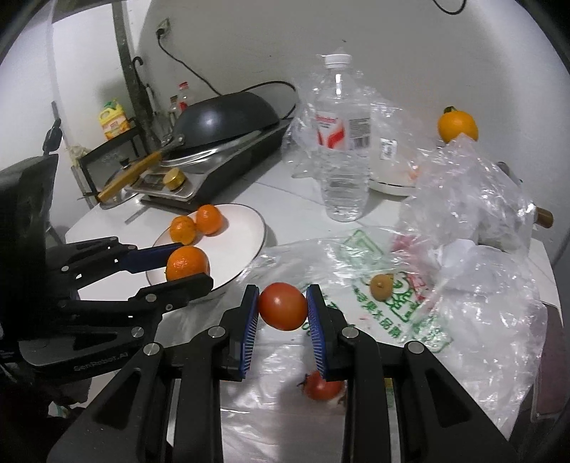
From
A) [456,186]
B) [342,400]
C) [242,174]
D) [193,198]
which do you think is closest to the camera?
[342,400]

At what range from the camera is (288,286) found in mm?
115

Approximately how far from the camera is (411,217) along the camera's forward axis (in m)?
0.208

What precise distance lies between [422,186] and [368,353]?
0.193m

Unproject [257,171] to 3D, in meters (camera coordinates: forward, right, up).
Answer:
(0.494, -0.058, 0.142)

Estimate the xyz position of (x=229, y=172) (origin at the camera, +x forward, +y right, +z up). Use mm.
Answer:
(413, -103, 120)

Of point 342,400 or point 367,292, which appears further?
point 367,292

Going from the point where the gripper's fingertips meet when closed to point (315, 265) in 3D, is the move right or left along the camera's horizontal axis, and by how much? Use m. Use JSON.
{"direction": "right", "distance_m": 0.036}

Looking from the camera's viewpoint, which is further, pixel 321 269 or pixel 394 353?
pixel 321 269

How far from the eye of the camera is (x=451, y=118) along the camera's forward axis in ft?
0.964

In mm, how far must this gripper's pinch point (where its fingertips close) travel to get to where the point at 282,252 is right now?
86

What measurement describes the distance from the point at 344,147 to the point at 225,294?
215mm

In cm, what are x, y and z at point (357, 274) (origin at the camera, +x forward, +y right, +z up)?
(22.5, 8.2, -4.5)

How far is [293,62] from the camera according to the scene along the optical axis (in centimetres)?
47.9

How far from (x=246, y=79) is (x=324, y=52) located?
27.9 cm

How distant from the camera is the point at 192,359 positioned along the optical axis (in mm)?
60

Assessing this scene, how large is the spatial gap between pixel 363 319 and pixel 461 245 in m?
0.122

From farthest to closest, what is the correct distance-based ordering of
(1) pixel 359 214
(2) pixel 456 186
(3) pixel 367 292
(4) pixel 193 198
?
(4) pixel 193 198 > (1) pixel 359 214 > (3) pixel 367 292 > (2) pixel 456 186

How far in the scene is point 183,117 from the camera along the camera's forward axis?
452 millimetres

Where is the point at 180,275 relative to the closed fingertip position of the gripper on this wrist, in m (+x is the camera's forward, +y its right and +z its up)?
(0.012, -0.073, 0.006)

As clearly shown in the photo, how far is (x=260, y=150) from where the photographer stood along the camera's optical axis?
0.487m

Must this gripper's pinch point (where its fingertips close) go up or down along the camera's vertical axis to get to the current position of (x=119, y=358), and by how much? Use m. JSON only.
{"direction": "down", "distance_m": 0.023}

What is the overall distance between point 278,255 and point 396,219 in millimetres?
197

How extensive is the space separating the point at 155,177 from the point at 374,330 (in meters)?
0.482

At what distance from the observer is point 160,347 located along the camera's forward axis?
0.064 m

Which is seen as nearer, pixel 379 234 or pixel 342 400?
pixel 342 400

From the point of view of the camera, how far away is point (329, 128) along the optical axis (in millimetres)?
229
